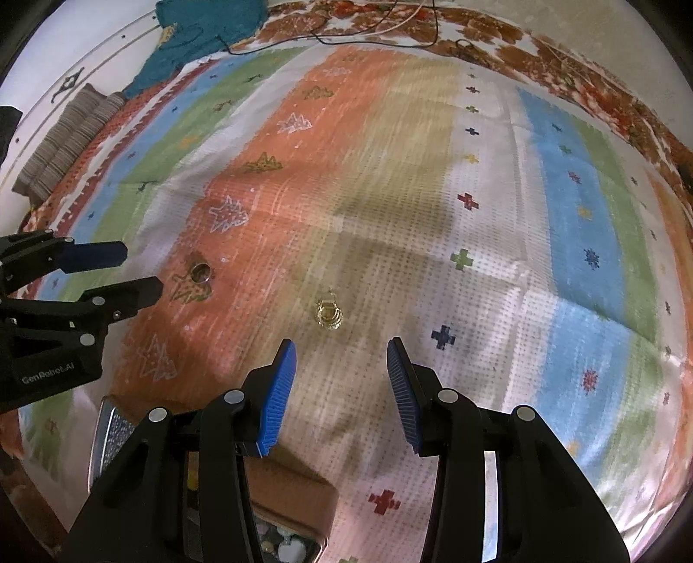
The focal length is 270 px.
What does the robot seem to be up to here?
It seems to be about to pick up a small gold ring-like item from the cloth.
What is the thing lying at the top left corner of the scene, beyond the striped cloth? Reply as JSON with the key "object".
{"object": "teal cloth"}
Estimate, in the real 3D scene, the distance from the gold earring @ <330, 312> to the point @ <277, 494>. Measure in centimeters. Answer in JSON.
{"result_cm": 12.9}
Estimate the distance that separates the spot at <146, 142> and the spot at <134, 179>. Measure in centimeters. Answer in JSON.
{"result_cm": 9.8}
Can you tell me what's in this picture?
Black robot grippers, one with blue fingertips, reach over a colorful striped cloth with a couple of small metallic ring-like items on it and a brown-edged container at the lower left.
